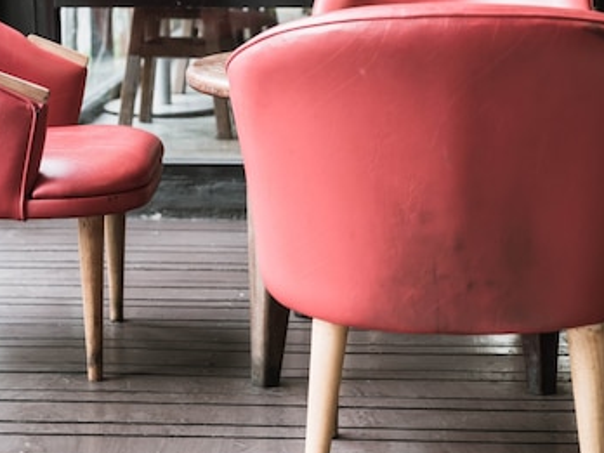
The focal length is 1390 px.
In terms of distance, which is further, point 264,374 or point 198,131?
point 198,131

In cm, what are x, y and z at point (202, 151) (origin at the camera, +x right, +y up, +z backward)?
(-35, 26, -483)

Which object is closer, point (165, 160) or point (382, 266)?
point (382, 266)

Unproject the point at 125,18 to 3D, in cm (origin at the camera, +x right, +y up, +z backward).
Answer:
(-59, 70, -466)

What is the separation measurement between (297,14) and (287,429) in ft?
6.80

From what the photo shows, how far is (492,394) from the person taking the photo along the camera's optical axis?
3.04 m

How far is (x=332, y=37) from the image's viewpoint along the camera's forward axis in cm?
208

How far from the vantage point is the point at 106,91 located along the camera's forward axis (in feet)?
15.8

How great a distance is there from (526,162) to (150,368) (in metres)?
1.35

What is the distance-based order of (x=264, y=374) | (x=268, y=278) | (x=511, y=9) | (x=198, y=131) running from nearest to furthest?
(x=511, y=9) < (x=268, y=278) < (x=264, y=374) < (x=198, y=131)

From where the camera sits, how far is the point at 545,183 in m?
2.15

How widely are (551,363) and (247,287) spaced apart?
1044 millimetres

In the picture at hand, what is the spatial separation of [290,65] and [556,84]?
1.33ft

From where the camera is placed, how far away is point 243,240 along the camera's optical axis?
14.1 feet

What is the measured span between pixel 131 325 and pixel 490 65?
171 centimetres

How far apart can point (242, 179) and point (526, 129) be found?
2.77 m

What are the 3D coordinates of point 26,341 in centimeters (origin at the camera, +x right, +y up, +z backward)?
(-67, -28, -339)

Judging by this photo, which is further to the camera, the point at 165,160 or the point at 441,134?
the point at 165,160

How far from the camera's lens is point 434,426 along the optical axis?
2871 millimetres

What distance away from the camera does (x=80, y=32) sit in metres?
4.72

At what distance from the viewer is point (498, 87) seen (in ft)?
6.75

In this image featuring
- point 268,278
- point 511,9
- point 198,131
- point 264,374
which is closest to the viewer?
point 511,9

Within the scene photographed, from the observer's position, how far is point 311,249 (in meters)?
2.30
